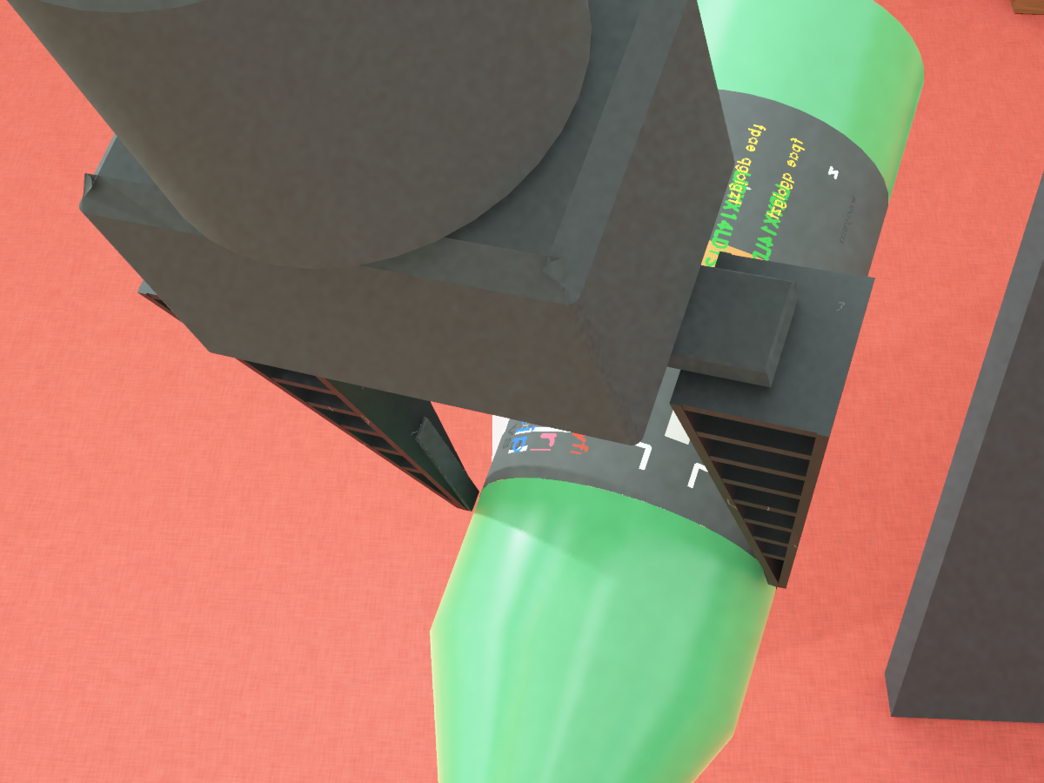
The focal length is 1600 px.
**What distance is there between the surface at (636, 766) and the surface at (421, 656)? No need to be exact. Answer in a sentence.**
The distance from the surface at (636, 766) to the surface at (421, 656) is 111cm.

**How far is the surface at (636, 766) from me, looking through this camera? No need to be exact. Answer in a sentence.**
The distance from the camera to the surface at (636, 766) is 35cm.

**Does the surface at (411, 388) sit beyond the 46cm mark from the camera?**
no

